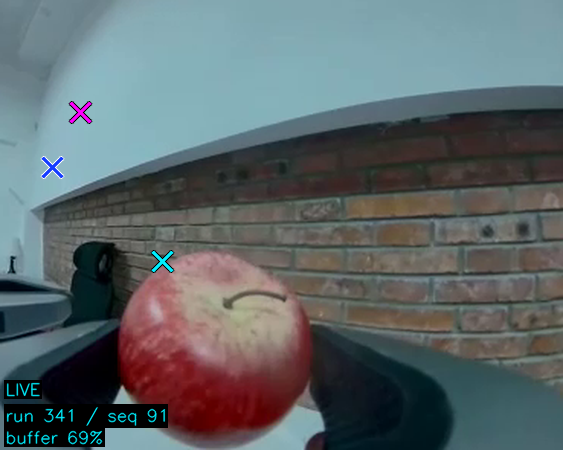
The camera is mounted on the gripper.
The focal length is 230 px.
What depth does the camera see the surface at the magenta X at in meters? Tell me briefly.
Maybe 0.86 m.
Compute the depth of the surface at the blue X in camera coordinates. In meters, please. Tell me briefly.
1.02 m.
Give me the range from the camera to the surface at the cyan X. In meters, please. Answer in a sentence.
I'd say 0.75 m.
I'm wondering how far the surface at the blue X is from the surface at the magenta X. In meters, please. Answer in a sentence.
It comes to 0.51 m.
